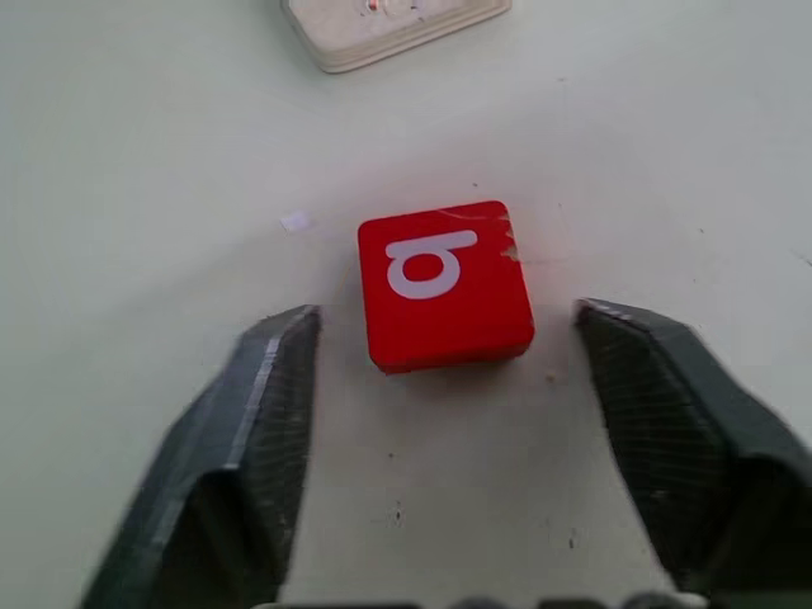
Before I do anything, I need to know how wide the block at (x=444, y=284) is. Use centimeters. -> 3.1 centimeters
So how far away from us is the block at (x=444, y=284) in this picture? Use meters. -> 0.098 meters
